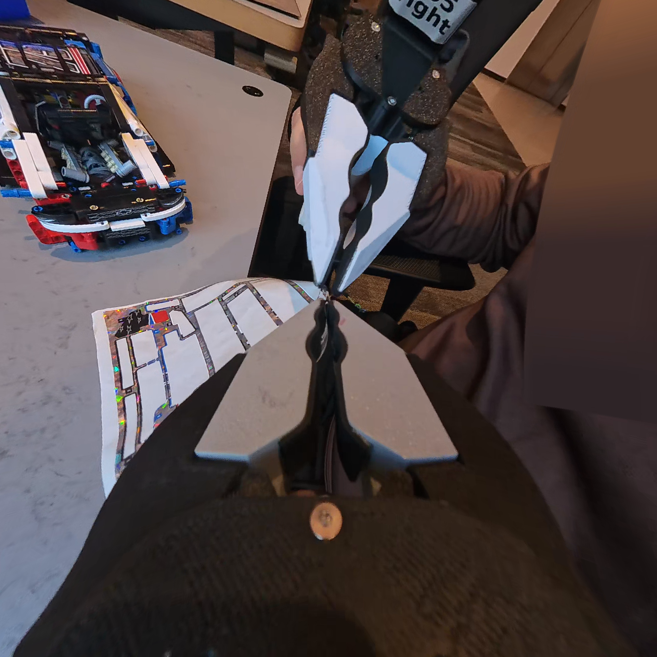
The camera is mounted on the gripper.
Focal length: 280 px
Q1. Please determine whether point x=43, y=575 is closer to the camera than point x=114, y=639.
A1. Nope

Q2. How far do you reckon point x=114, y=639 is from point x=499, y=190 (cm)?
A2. 42.8 centimeters

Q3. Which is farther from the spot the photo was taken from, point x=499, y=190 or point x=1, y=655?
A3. Point x=499, y=190

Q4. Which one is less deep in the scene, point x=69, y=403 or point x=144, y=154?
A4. Point x=69, y=403

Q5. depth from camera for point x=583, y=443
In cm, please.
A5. 15.3 centimeters

